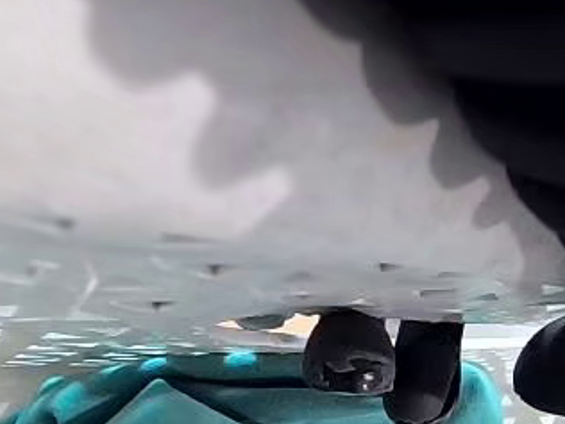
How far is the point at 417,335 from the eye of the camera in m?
0.123

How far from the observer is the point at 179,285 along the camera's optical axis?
0.085 metres

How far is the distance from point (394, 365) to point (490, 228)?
4.9cm

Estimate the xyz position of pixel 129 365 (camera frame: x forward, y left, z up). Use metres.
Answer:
(0.170, 0.046, -0.047)

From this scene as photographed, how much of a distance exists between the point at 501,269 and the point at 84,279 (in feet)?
0.197

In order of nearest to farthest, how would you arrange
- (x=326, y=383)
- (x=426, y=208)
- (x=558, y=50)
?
(x=558, y=50) < (x=426, y=208) < (x=326, y=383)

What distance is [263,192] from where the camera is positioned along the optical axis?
60mm

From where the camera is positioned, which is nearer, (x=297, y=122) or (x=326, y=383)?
(x=297, y=122)

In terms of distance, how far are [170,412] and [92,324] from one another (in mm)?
36

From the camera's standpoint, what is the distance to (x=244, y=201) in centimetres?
6.0

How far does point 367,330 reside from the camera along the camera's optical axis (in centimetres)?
10.8

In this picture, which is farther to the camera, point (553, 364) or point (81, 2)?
point (553, 364)

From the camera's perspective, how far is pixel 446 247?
0.232 feet

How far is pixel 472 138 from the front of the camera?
61 mm

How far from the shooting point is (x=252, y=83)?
0.177 feet

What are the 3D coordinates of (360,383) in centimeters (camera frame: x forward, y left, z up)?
(10.6, -1.6, -3.5)

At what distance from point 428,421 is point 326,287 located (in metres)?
0.058

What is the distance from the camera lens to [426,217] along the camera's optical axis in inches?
2.64

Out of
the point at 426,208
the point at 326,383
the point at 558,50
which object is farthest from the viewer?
the point at 326,383

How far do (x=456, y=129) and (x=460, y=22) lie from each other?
1.5 cm

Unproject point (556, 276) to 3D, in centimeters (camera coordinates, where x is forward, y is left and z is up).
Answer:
(8.3, -4.5, -1.0)

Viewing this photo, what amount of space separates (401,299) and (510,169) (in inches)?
1.62

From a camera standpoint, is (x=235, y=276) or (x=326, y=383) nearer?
(x=235, y=276)
